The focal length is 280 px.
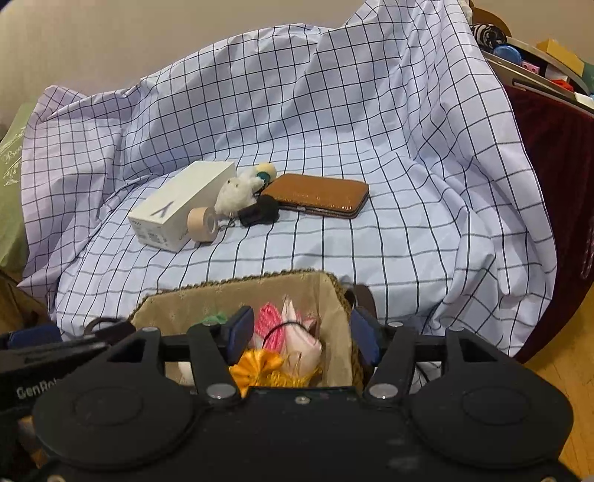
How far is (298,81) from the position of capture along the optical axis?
48.7cm

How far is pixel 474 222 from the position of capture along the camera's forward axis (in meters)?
0.271

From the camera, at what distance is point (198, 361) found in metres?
0.068

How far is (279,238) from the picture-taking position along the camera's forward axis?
33.9cm

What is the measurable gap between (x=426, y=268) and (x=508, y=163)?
0.517ft

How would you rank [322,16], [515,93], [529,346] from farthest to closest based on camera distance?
[322,16] → [529,346] → [515,93]

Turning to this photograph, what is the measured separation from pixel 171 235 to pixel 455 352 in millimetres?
361

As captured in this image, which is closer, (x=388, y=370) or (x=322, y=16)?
(x=388, y=370)

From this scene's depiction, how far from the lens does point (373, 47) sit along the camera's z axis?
42.4cm

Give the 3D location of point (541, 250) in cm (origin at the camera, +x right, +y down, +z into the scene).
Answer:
(26.3, 0.6, 22.4)

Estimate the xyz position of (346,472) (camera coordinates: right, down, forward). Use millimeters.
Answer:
(7, 38, 35)

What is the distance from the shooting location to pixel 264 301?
289 mm

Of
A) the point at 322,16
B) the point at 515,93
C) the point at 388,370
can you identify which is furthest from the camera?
the point at 322,16

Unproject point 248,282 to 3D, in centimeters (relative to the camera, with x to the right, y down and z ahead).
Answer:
(-6.0, 4.0, 29.1)

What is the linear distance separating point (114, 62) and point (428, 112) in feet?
2.333

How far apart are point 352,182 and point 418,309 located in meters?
0.207

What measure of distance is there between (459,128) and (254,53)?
1.403 ft

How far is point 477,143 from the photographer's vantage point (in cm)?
27.5

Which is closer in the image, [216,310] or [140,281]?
[216,310]

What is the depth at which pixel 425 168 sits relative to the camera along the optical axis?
0.369 m

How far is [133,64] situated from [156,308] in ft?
1.933

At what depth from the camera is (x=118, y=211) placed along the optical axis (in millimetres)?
465

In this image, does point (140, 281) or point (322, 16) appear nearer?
point (140, 281)
